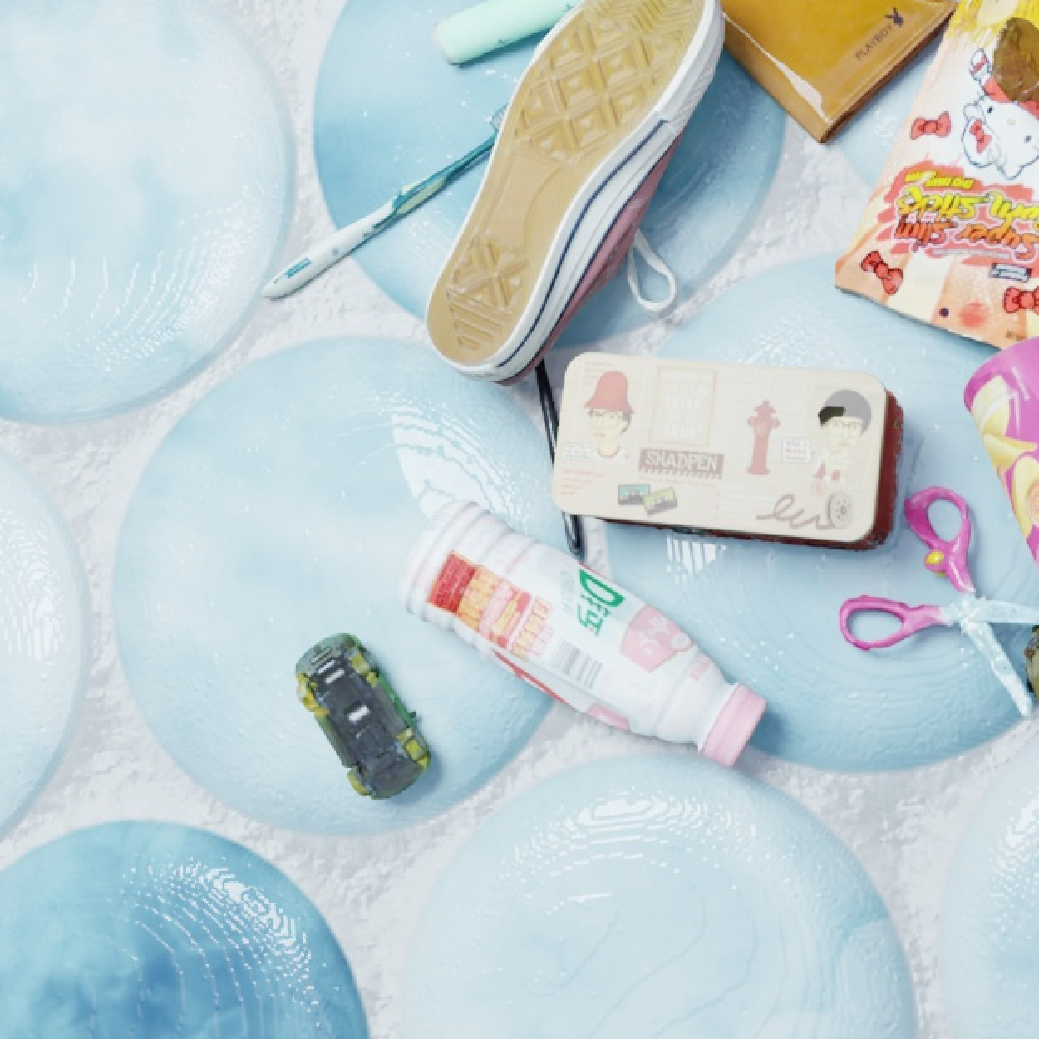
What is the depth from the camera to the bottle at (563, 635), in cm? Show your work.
Edges: (419, 538), (751, 738)
Real size across the line of sight ~ 20.0 cm
Size in pixels = sqrt((751 - 419)**2 + (738 - 538)**2) = 388 px
Focal length ~ 1530 px
Depth = focal length * real size / size in pixels = 1530 * 20.0 / 388 = 78.9 cm
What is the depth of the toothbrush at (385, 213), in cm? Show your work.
Edges: (266, 298), (498, 130)
Real size across the line of sight ~ 16.1 cm
Size in pixels = sqrt((498 - 266)**2 + (298 - 130)**2) = 286 px
Depth = focal length * real size / size in pixels = 1530 * 16.1 / 286 = 86.1 cm
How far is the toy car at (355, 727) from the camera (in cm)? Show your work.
Edges: (316, 643), (406, 790)
Real size across the line of sight ~ 9.2 cm
Size in pixels = sqrt((406 - 316)**2 + (790 - 643)**2) = 172 px
Depth = focal length * real size / size in pixels = 1530 * 9.2 / 172 = 81.8 cm
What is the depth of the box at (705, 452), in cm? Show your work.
Edges: (554, 436), (897, 469)
Real size across the line of sight ~ 17.9 cm
Size in pixels = sqrt((897 - 554)**2 + (469 - 436)**2) = 345 px
Depth = focal length * real size / size in pixels = 1530 * 17.9 / 345 = 79.4 cm
